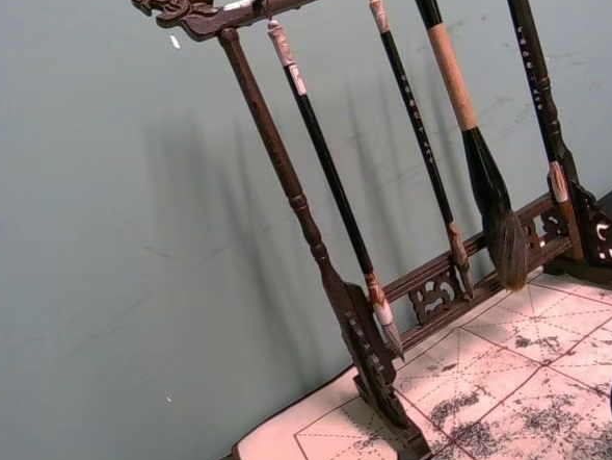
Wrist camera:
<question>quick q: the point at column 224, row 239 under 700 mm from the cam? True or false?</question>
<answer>true</answer>
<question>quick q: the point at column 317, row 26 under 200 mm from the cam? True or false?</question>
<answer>false</answer>
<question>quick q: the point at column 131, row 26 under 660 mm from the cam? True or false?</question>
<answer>true</answer>
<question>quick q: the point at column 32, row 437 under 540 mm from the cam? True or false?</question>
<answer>true</answer>
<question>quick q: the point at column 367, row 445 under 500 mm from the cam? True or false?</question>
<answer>true</answer>
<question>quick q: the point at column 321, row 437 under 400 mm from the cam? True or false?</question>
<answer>true</answer>
